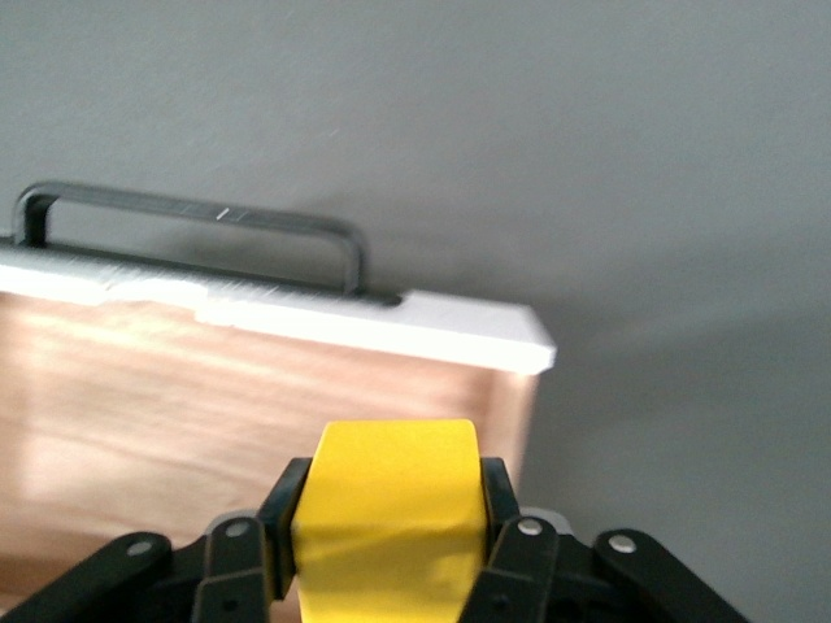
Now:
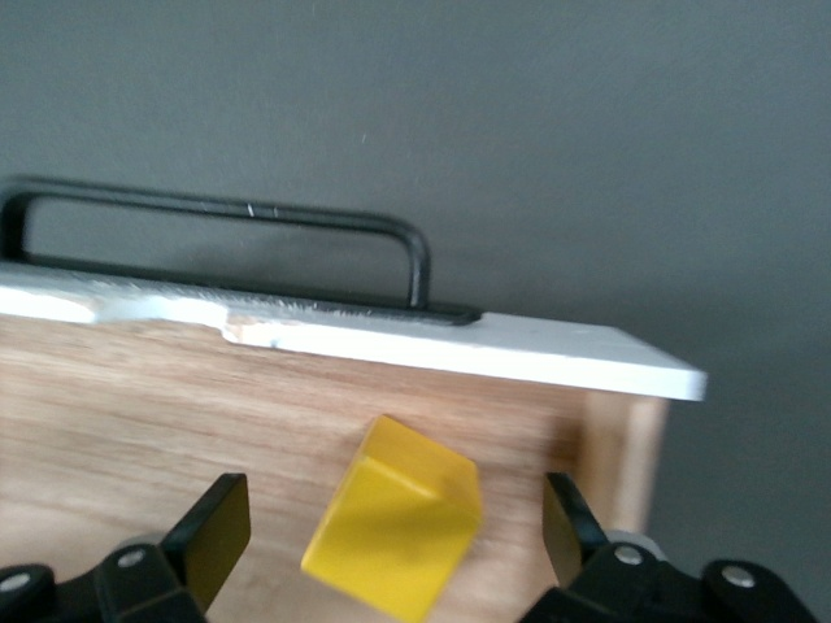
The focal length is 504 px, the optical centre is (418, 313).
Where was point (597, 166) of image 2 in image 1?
[538, 163]
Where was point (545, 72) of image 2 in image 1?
[494, 77]
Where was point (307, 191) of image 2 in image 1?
[283, 178]
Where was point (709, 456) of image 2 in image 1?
[628, 414]
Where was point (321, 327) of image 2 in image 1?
[278, 308]
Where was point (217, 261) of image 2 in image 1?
[206, 237]
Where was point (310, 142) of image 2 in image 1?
[286, 134]
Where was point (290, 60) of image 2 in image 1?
[268, 60]
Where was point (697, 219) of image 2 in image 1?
[624, 212]
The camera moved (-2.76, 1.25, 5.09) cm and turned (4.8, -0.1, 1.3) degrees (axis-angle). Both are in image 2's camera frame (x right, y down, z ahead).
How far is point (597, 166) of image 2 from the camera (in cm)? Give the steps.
Match in image 1: (538, 163)
Lens distortion: small
With the camera's turn undone = (538, 163) rotated by (-4.8, 0.1, -1.3) degrees = (533, 205)
Parallax in x = 533 - 597 = -64 px
Pixels from centre = 533 - 418 = 115 px
Depth = (focal length * move right - pixels from centre * move ahead) / parallax = (504 * (-2.76) - 115 * 5.09) / (-64) = (-1391.04 - 585.35) / (-64) = -1976.39 / (-64) = 30.9 cm
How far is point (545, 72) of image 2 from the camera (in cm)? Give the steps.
Match in image 1: (494, 77)
Lens distortion: small
With the camera's turn undone = (494, 77) rotated by (-4.8, 0.1, -1.3) degrees = (488, 125)
Parallax in x = 488 - 545 = -57 px
Pixels from centre = 488 - 418 = 70 px
Depth = (focal length * move right - pixels from centre * move ahead) / parallax = (504 * (-2.76) - 70 * 5.09) / (-57) = (-1391.04 - 356.3) / (-57) = -1747.34 / (-57) = 30.7 cm
